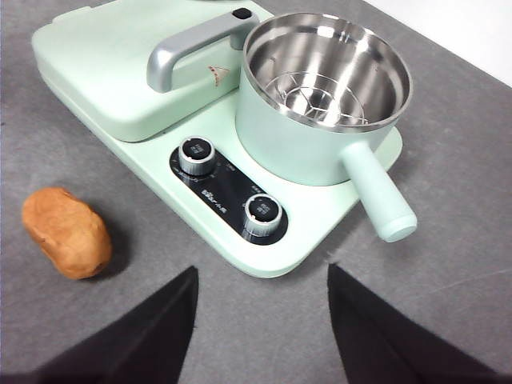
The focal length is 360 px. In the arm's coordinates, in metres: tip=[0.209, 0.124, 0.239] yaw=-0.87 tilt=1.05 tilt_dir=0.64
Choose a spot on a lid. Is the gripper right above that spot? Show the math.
Lid: at (93, 51)
Going straight down, the gripper lands: below the picture
Error right in the picture ≈ -0.160 m
Error up in the picture ≈ 0.280 m
Picture right, in the arm's axes = (cos(yaw), sin(yaw)) = (cos(-0.87), sin(-0.87)) = (0.645, -0.764)
Picture up, in the arm's axes = (-sin(yaw), cos(yaw)) = (0.764, 0.645)
Move = error right × picture right + error up × picture up = -0.160 × (0.645, -0.764) + 0.280 × (0.764, 0.645) = (0.111, 0.303) m
Goal = tip + move = (0.209, 0.124) + (0.111, 0.303) = (0.320, 0.427) m
Length of the move = √(0.111² + 0.303²) = 0.323 m
Lined up (within 0.02 m)? 0.323 ≥ 0.02, so no
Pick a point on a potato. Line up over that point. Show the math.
Potato: at (68, 231)
Going straight down, the gripper lands: below the picture
Error right in the picture ≈ -0.143 m
Error up in the picture ≈ 0.106 m
Picture right, in the arm's axes = (cos(yaw), sin(yaw)) = (cos(-0.87), sin(-0.87)) = (0.645, -0.764)
Picture up, in the arm's axes = (-sin(yaw), cos(yaw)) = (0.764, 0.645)
Move = error right × picture right + error up × picture up = -0.143 × (0.645, -0.764) + 0.106 × (0.764, 0.645) = (-0.011, 0.178) m
Goal = tip + move = (0.209, 0.124) + (-0.011, 0.178) = (0.198, 0.302) m
Length of the move = √((-0.011)² + 0.178²) = 0.178 m
Already lined up (within 0.02 m)? 0.178 ≥ 0.02, so no
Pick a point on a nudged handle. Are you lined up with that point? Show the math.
Nudged handle: at (235, 24)
Going straight down, the gripper lands: below the picture
Error right in the picture ≈ -0.021 m
Error up in the picture ≈ 0.303 m
Picture right, in the arm's axes = (cos(yaw), sin(yaw)) = (cos(-0.87), sin(-0.87)) = (0.645, -0.764)
Picture up, in the arm's axes = (-sin(yaw), cos(yaw)) = (0.764, 0.645)
Move = error right × picture right + error up × picture up = -0.021 × (0.645, -0.764) + 0.303 × (0.764, 0.645) = (0.218, 0.211) m
Goal = tip + move = (0.209, 0.124) + (0.218, 0.211) = (0.427, 0.335) m
Length of the move = √(0.218² + 0.211²) = 0.303 m
Lined up (within 0.02 m)? 0.303 ≥ 0.02, so no
